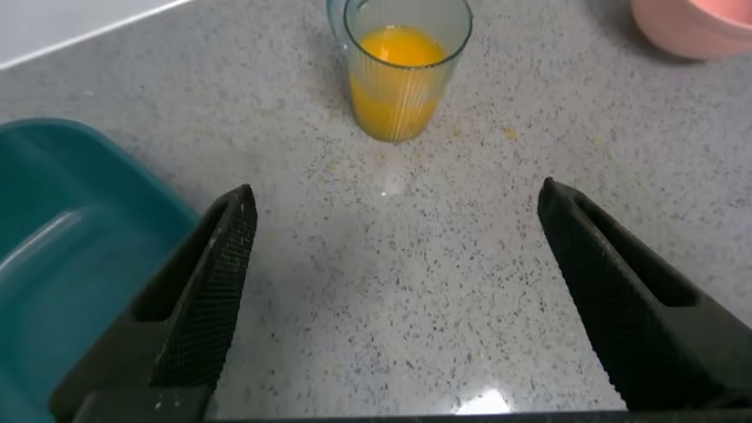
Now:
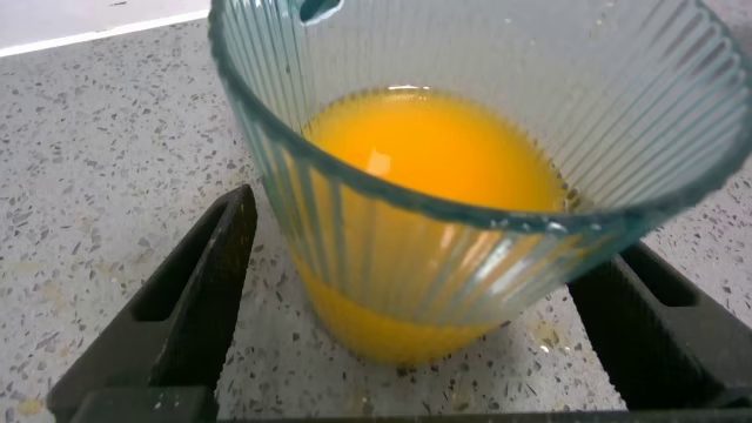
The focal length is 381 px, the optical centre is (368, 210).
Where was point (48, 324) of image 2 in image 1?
[253, 131]
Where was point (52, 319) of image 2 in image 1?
[253, 129]
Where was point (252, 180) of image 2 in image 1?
[323, 69]
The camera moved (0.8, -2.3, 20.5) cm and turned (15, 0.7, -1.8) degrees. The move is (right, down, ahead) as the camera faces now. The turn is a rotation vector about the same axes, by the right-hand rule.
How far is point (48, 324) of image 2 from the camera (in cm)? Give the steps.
Match in image 1: (253, 131)
Lens distortion: small
Without the rotation = (253, 131) rotated by (-15, -0.7, 1.8) degrees = (251, 228)
Disparity in x = 251 - 48 = 203 px
Pixels from centre = 251 - 368 = -117 px
Depth = (focal length × move right - pixels from centre × move ahead) / disparity = (381 × 0.8 - (-117) × 20.5) / 203 = (304.8 - (-2398.5)) / 203 = 2703.3 / 203 = 13.3 cm
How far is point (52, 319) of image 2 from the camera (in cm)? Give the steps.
Match in image 1: (253, 129)
Lens distortion: small
Without the rotation = (253, 129) rotated by (-15, -0.7, 1.8) degrees = (251, 226)
Disparity in x = 251 - 52 = 199 px
Pixels from centre = 251 - 368 = -117 px
Depth = (focal length × move right - pixels from centre × move ahead) / disparity = (381 × 0.8 - (-117) × 20.5) / 199 = (304.8 - (-2398.5)) / 199 = 2703.3 / 199 = 13.6 cm
